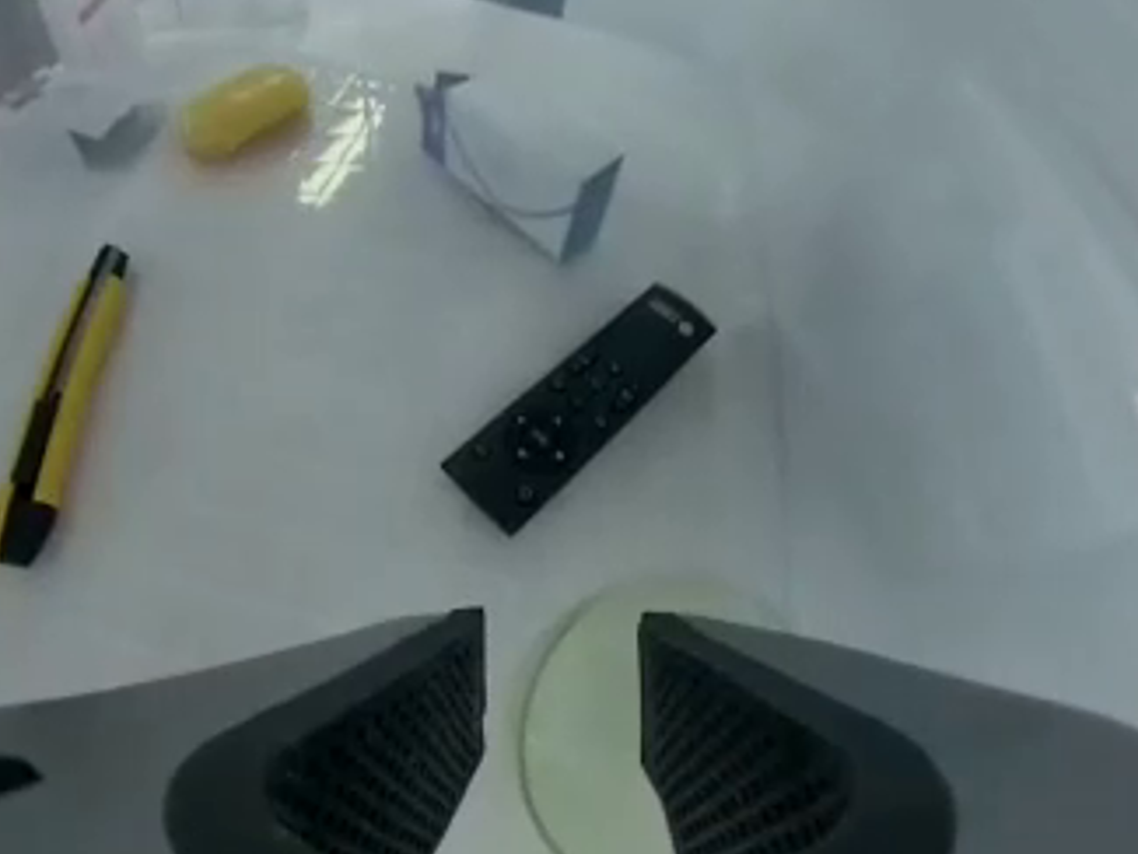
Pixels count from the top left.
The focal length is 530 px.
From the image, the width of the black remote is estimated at 4.5 cm.
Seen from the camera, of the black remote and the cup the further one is the black remote.
